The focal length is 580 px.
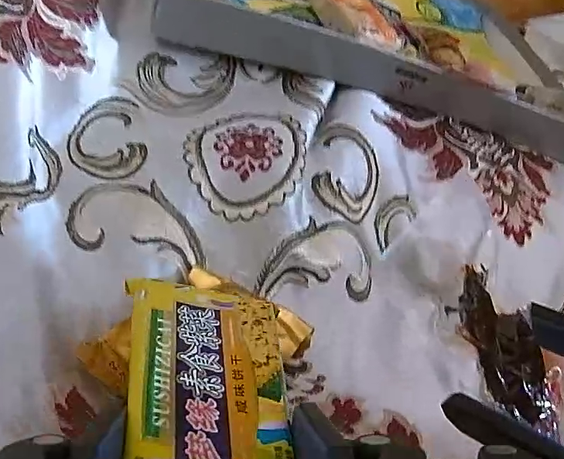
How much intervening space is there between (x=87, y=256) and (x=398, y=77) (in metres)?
0.233

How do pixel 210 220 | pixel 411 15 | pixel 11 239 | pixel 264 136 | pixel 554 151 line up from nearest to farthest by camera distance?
pixel 11 239
pixel 210 220
pixel 264 136
pixel 554 151
pixel 411 15

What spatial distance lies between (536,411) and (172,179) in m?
0.197

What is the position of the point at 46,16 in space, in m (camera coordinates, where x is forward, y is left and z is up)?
(0.294, 0.131, 0.125)

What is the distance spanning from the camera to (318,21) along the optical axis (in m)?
0.432

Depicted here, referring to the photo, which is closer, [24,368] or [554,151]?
[24,368]

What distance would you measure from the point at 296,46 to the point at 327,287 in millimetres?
157

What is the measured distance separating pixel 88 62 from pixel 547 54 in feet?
1.426

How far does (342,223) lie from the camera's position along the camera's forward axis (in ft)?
0.980

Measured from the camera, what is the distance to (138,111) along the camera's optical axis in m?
0.323

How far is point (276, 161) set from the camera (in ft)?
0.967

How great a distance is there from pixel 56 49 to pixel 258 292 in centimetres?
17.7

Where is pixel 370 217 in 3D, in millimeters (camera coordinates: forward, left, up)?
(309, -48, 7)

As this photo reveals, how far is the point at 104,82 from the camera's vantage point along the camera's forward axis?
31.6cm

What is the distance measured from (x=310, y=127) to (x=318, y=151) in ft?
0.048

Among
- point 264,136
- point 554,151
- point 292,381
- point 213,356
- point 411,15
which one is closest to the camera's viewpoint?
point 213,356

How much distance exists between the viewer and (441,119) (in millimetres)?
389

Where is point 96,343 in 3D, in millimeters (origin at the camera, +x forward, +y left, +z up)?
(208, 70, -43)

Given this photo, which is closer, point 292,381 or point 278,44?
point 292,381

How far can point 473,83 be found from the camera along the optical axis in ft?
1.231

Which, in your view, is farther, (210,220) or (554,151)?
(554,151)

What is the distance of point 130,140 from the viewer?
30.4 centimetres

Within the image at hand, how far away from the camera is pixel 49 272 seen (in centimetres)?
22.4
